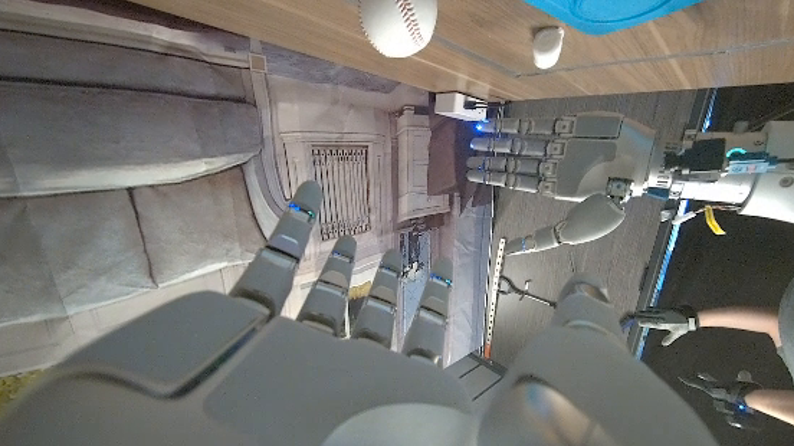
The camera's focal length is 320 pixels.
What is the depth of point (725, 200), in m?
0.249
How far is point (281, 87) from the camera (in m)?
0.575
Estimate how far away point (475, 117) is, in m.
0.743
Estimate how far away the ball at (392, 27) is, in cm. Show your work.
True size ≈ 6.1 cm
Edge pixels: (363, 27), (433, 27)
Apparent size = 433 − 363 = 70 px
Depth = focal length × true size ÷ apparent size = 320 × 6.1 ÷ 70 = 27.9 cm
